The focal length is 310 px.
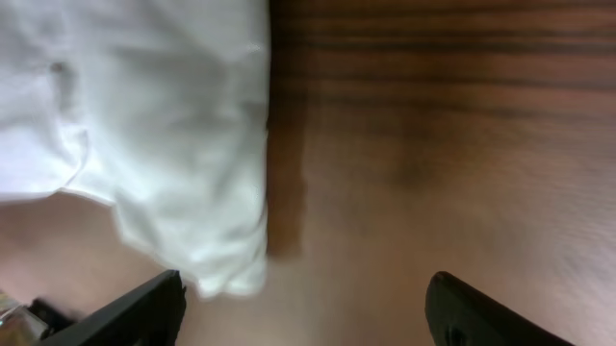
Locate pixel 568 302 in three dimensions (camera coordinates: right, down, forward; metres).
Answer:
(0.093, 0.046, 0.109)

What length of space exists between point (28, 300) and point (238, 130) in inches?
23.65

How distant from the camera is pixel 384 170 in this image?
12.5 centimetres

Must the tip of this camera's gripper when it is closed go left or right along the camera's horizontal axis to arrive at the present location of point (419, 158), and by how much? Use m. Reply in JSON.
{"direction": "right", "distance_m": 0.043}

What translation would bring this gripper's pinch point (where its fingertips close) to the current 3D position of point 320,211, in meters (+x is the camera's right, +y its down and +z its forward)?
(0.008, -0.016, 0.053)

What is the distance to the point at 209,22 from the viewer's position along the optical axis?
0.400 ft

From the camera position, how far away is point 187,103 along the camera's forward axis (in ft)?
0.432

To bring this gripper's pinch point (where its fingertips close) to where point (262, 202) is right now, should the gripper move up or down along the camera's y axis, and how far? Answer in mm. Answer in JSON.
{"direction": "up", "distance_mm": 20}

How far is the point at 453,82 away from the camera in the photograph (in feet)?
0.336

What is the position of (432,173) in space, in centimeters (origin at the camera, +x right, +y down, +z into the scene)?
(4.7, 0.1, 11.6)

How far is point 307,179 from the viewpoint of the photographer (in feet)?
0.476

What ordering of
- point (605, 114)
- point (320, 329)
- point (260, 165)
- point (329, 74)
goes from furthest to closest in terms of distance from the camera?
point (320, 329) > point (260, 165) > point (329, 74) > point (605, 114)

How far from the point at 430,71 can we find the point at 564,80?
3.7 centimetres

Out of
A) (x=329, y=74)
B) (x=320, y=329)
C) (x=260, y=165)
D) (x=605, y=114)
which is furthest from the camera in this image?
(x=320, y=329)

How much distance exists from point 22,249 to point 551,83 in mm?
574

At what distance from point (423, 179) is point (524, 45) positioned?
5.2 centimetres

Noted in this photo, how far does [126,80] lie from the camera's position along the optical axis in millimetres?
134

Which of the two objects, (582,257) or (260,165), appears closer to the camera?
(582,257)

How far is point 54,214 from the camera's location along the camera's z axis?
0.316m

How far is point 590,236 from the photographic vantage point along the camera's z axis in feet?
0.325

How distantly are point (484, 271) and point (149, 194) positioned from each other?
150 mm

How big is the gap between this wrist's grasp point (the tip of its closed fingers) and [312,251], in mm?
66

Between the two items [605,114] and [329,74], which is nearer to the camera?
[605,114]

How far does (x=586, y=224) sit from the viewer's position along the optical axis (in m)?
0.098

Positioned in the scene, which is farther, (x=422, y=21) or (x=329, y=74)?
(x=329, y=74)

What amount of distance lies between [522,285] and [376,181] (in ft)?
0.215

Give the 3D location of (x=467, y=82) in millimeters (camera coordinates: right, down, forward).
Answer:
(52, -29, 100)
